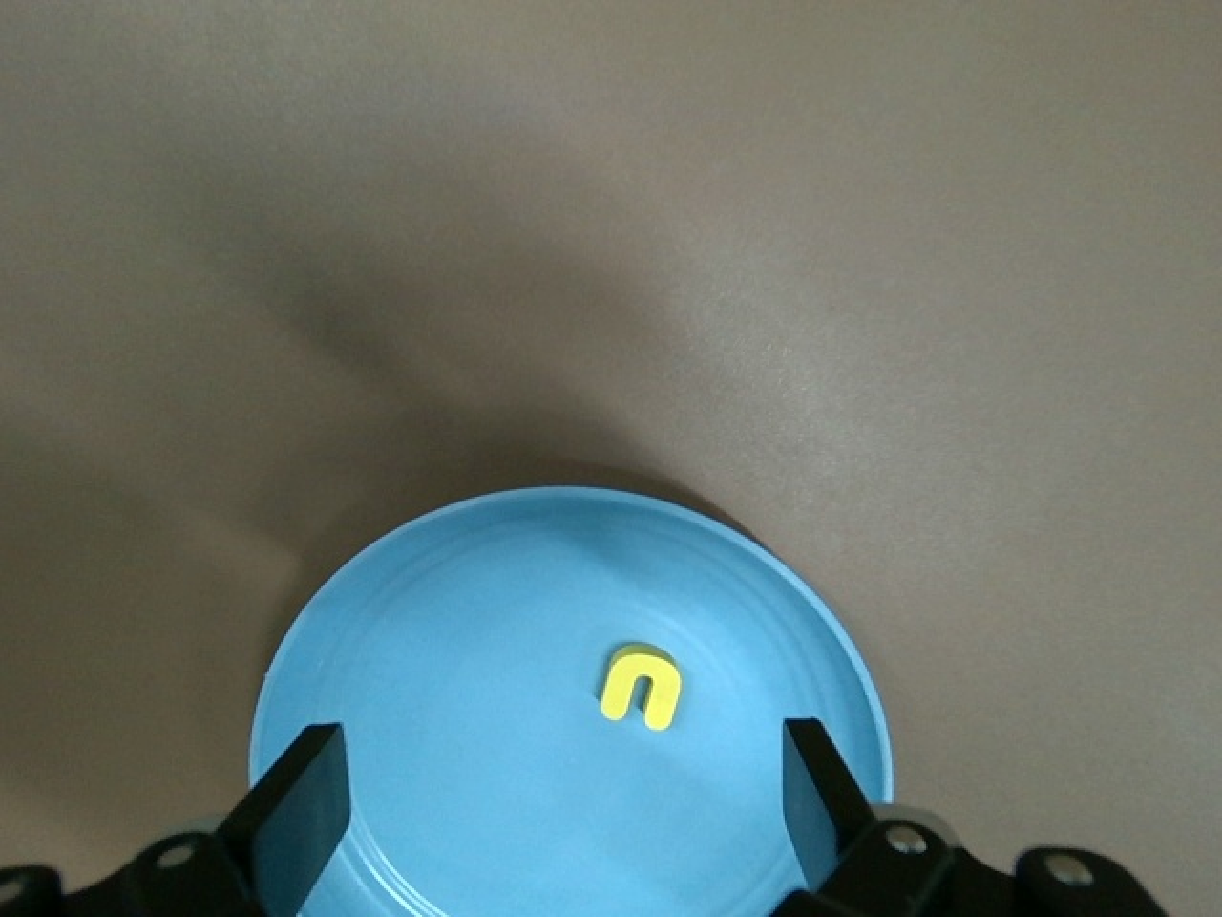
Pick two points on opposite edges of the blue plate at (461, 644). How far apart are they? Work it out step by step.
Physical size ≈ 18.6 cm
Opposite edges: (260, 702), (879, 702)
Apparent size = 879 − 260 = 619 px
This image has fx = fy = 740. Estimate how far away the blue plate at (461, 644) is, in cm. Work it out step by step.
Depth = focal length × physical size ÷ apparent size = 740 × 18.6 ÷ 619 = 22.2 cm
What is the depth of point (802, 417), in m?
0.228
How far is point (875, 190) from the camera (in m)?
0.216
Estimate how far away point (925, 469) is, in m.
0.231
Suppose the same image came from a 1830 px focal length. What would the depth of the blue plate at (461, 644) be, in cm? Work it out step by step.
Depth = focal length × physical size ÷ apparent size = 1830 × 18.6 ÷ 619 = 55.0 cm
